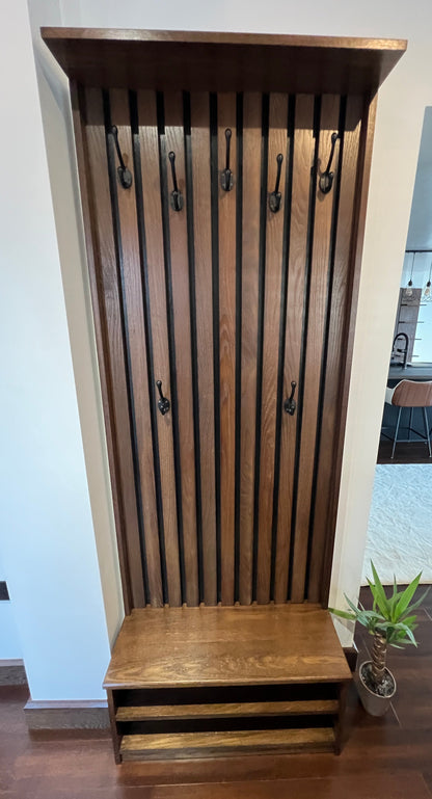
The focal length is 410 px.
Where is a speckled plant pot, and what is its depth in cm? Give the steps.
Pixel: (372, 697)
Edges: (360, 664), (382, 715)
Size in the image = sqrt((382 - 360)**2 + (715 - 664)**2) = 56 px
Real size ~ 18.7 cm
Distance from the camera = focal length * real size / size in the image = 410 * 18.7 / 56 = 136.9 cm
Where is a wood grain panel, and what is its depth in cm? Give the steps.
Pixel: (114, 335)
Edges: (89, 89), (139, 605)
Size in the image = sqrt((139 - 89)**2 + (605 - 89)**2) = 518 px
Real size ~ 146.8 cm
Distance from the camera = focal length * real size / size in the image = 410 * 146.8 / 518 = 116.2 cm
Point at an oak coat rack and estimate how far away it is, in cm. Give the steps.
Pixel: (224, 355)
Edges: (219, 33), (224, 750)
Size in the image = sqrt((224 - 219)**2 + (750 - 33)**2) = 717 px
Real size ~ 206.2 cm
Distance from the camera = focal length * real size / size in the image = 410 * 206.2 / 717 = 117.9 cm
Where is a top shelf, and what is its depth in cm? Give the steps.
Pixel: (222, 59)
Edges: (51, 50), (394, 65)
Size in the image = sqrt((394 - 51)**2 + (65 - 50)**2) = 343 px
Real size ~ 77.9 cm
Distance from the camera = focal length * real size / size in the image = 410 * 77.9 / 343 = 93.1 cm
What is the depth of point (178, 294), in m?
1.149
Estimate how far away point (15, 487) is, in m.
1.165
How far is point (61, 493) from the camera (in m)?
1.172
